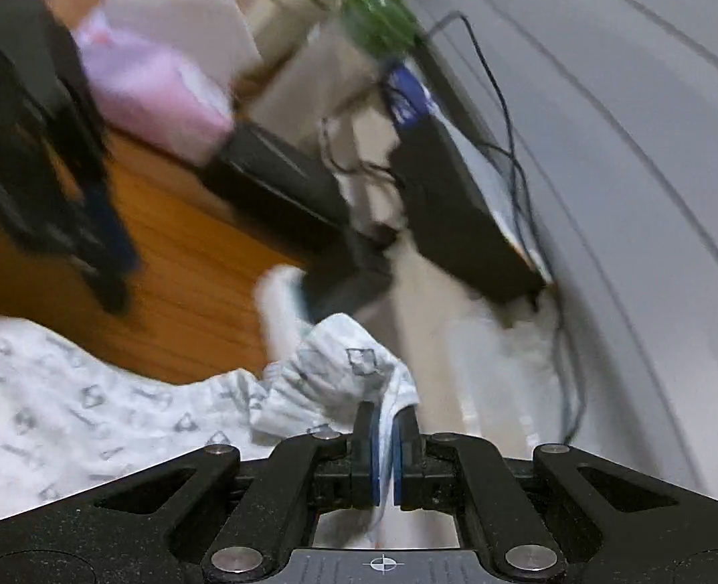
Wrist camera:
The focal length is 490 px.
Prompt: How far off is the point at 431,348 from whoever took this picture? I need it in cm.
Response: 31.2 cm

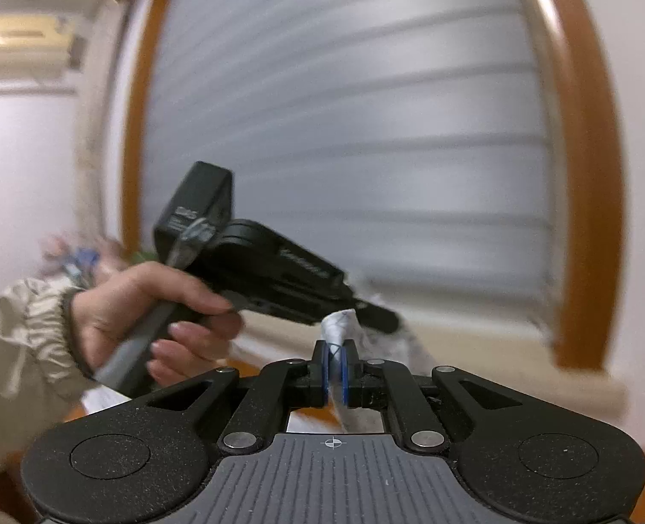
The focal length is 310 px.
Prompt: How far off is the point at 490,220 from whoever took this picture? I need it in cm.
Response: 40.3 cm

